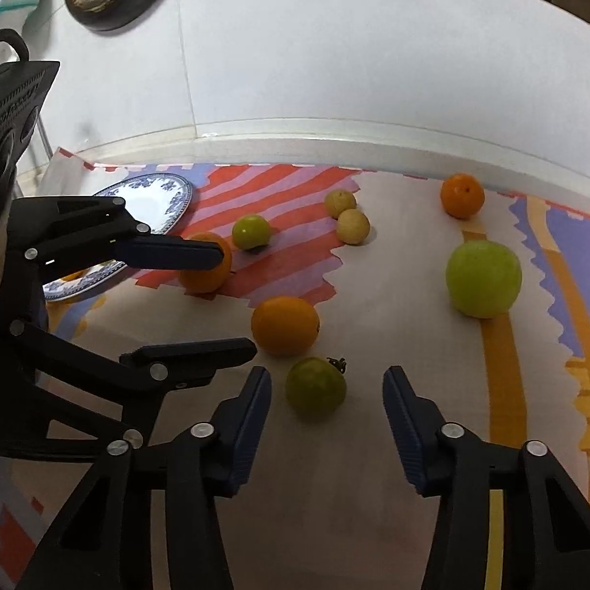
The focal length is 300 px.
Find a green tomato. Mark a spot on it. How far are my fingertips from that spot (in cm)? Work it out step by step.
Where the fingertips would meet: pixel (329, 375), depth ≈ 12.9 cm
Green tomato: pixel (316, 385), depth ≈ 12.6 cm
Forward = object depth - fingertip depth = 12.6 - 12.9 = -0.3 cm
Right of the fingertips ≈ -0.6 cm
Down from the fingertips ≈ 0.4 cm
Straight-line distance = √(forward² + right² + down²) = √((-0.3)² + (-0.6)² + 0.4²) = 0.8 cm
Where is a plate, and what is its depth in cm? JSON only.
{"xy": [157, 198], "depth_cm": 28.5}
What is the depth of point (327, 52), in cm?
22.4
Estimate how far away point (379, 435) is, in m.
0.130
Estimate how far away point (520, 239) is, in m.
0.236
